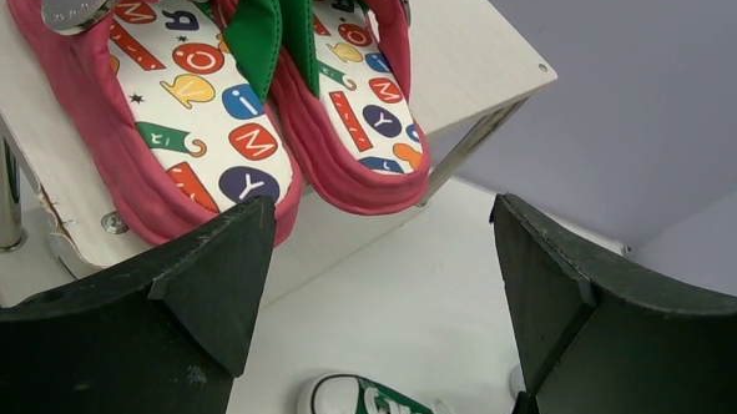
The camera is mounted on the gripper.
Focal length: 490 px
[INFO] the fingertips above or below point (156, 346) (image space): above
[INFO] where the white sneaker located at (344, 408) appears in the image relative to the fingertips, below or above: below
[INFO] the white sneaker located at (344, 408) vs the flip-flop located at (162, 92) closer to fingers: the flip-flop
